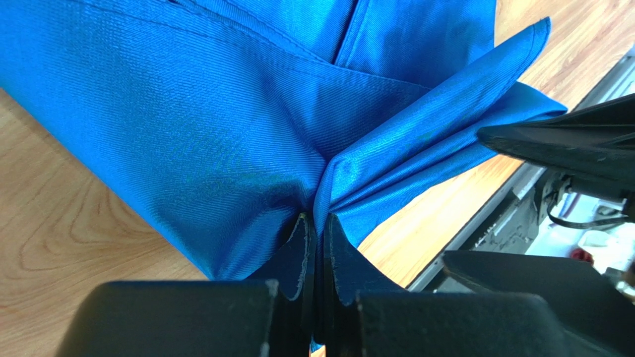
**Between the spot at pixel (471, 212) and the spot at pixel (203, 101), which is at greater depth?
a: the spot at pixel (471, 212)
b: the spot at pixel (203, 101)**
a

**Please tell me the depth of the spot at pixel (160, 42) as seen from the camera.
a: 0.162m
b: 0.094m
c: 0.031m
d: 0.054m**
b

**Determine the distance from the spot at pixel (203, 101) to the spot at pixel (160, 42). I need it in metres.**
0.020m

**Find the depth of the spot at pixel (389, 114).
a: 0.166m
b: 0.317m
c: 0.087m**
a

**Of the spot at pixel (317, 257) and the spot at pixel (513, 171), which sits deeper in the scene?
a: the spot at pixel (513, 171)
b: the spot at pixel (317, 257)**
a

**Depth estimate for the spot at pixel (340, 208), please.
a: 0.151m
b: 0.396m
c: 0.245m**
a

